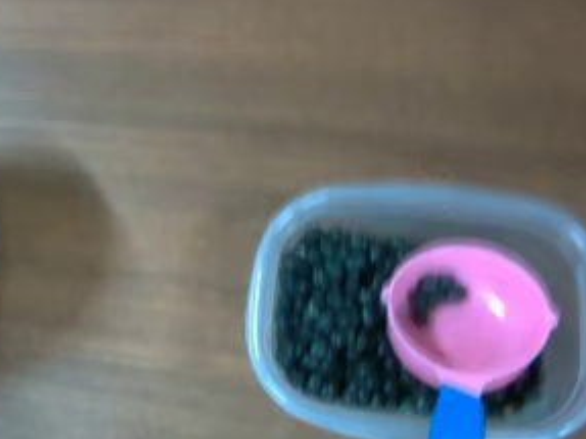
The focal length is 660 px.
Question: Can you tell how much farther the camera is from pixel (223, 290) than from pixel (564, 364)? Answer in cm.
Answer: 5.7cm

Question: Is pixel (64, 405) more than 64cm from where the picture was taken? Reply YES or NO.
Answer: NO

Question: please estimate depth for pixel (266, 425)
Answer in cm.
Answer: 37.1cm

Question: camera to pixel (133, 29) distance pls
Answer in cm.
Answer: 44.9cm

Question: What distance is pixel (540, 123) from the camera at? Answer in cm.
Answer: 42.6cm

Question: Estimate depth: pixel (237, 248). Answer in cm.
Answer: 40.2cm

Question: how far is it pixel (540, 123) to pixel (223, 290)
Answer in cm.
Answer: 21.4cm

